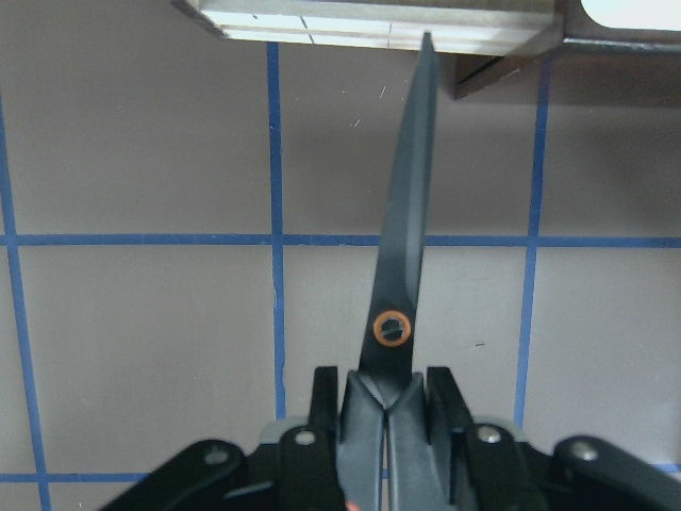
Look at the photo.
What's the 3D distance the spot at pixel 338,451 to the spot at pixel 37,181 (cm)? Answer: 43.0 centimetres
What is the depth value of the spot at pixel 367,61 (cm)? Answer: 44.3 centimetres
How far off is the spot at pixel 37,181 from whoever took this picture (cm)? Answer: 44.7 centimetres
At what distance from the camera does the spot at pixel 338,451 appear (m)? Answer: 0.144 metres
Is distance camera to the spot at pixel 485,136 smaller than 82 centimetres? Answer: yes
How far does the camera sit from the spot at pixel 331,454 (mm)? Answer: 108 millimetres
